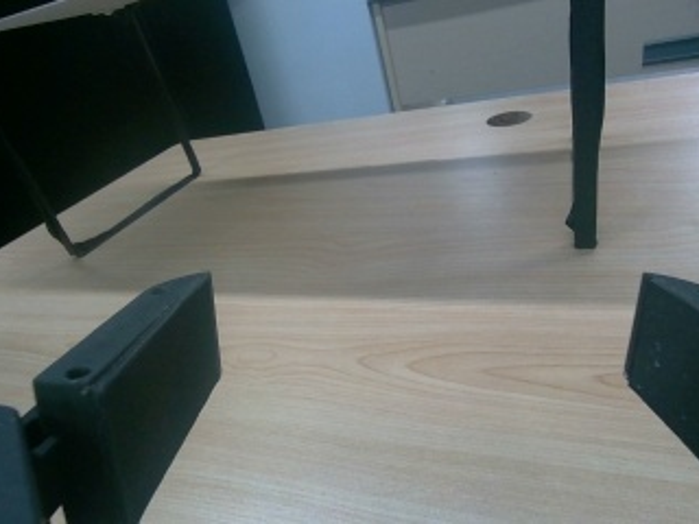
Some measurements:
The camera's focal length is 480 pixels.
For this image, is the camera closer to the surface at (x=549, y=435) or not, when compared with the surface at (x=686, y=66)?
Yep.
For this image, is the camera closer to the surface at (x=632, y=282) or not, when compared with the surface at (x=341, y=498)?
Nope.
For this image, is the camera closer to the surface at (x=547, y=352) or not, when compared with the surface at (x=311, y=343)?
Yep.
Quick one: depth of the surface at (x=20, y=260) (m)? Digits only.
0.470
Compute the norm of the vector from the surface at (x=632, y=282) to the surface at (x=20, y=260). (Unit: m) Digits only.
0.515
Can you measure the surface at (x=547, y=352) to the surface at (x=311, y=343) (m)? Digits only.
0.118
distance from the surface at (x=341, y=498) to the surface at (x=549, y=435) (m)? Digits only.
0.080
